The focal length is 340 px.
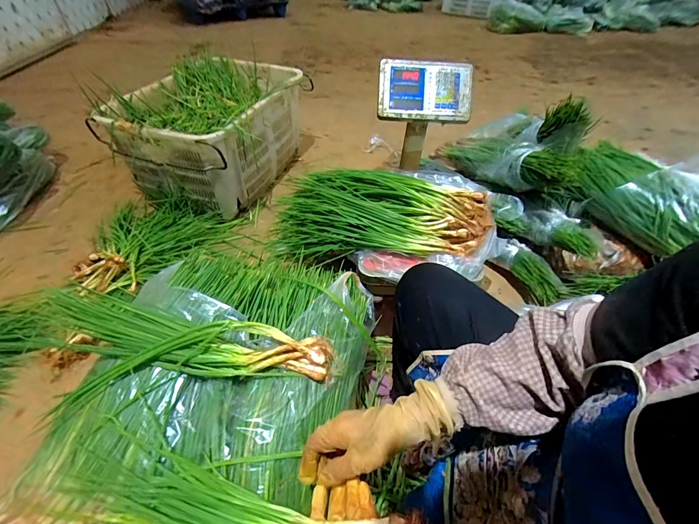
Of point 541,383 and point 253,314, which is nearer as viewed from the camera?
point 541,383

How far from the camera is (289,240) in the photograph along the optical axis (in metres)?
0.89

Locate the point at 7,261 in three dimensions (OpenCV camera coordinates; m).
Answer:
(-1.108, -0.002, 1.111)

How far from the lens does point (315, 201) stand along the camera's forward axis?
88.2cm

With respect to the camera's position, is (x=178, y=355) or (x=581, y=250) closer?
(x=178, y=355)

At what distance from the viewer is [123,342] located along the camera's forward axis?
54.8 centimetres

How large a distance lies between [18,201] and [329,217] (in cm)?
120.1

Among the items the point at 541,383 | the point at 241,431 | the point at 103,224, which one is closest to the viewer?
the point at 541,383

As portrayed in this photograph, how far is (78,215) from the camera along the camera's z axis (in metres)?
1.30

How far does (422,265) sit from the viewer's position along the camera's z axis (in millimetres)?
554

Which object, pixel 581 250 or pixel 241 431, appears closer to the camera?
pixel 241 431

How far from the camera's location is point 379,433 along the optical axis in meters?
0.36

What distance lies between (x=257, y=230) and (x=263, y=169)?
9.02 inches

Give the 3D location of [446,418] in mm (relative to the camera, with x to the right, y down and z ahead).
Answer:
(103, 166, 364)

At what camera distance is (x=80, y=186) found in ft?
4.63

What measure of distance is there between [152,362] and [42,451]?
0.22 meters

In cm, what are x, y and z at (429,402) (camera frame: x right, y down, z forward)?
(8.7, 15.2, 37.1)

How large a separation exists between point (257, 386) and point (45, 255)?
108.4 centimetres

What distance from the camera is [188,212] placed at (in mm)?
1212

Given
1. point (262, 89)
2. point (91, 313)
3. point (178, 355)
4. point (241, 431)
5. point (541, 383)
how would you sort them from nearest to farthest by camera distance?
point (541, 383) < point (241, 431) < point (178, 355) < point (91, 313) < point (262, 89)

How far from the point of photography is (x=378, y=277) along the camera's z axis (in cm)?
78.7

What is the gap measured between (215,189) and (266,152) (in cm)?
25.2

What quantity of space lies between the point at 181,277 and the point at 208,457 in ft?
1.03
